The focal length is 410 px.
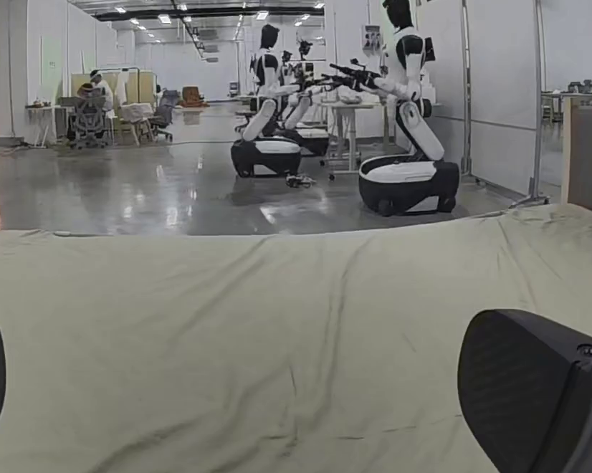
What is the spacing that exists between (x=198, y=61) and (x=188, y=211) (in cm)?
549.6

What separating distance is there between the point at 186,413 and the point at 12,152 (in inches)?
281.16

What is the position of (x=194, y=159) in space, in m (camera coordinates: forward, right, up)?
(5.519, -1.420, 1.058)

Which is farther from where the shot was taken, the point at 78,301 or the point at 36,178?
the point at 36,178

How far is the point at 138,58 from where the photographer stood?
731.6cm

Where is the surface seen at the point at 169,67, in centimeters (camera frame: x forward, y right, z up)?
(748.0, -257.2, 340.1)

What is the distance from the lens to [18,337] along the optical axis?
0.608m

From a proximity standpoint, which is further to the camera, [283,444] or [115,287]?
[115,287]

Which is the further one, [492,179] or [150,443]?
[492,179]

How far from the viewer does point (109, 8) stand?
6.997m

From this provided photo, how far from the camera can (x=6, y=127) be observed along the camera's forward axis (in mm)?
5909

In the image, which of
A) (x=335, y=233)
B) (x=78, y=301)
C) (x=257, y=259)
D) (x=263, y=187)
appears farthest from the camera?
(x=263, y=187)

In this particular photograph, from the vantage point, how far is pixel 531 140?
272.9cm

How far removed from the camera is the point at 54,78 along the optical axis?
6.554 meters

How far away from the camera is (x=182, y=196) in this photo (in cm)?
372.8

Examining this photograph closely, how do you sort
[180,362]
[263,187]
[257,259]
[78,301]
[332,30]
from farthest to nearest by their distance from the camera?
[332,30], [263,187], [257,259], [78,301], [180,362]

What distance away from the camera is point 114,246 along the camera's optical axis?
3.522 feet

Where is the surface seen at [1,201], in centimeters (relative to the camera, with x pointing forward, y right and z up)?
(323.0, -279.6, 17.1)

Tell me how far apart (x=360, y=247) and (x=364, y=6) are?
593.0 cm

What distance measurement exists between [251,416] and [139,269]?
548 mm

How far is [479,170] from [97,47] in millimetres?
7417

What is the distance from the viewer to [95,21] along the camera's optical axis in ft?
22.184

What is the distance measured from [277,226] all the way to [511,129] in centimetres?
201.2
